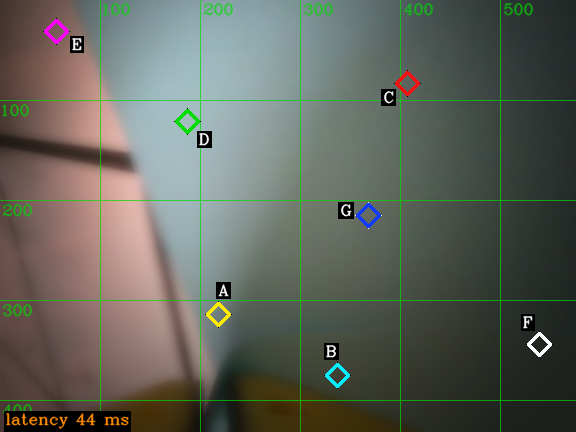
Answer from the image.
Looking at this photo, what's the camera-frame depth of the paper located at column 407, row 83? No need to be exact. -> ~6 centimeters
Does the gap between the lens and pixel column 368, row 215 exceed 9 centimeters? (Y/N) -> N
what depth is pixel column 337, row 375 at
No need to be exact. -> ~8 centimeters
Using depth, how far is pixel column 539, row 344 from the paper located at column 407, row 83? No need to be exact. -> ~3 centimeters
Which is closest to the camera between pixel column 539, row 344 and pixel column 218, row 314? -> Pixel column 539, row 344
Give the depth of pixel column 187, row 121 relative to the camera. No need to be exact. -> ~9 centimeters
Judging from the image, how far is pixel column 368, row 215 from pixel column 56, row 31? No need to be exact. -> ~8 centimeters
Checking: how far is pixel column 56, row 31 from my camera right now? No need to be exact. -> ~12 centimeters
